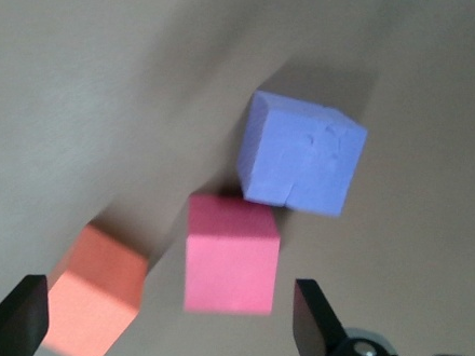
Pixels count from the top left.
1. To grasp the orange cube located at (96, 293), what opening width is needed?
~0.058 metres.
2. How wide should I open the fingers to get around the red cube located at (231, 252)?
~0.061 metres.
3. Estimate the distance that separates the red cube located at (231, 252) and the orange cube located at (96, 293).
~0.095 metres.
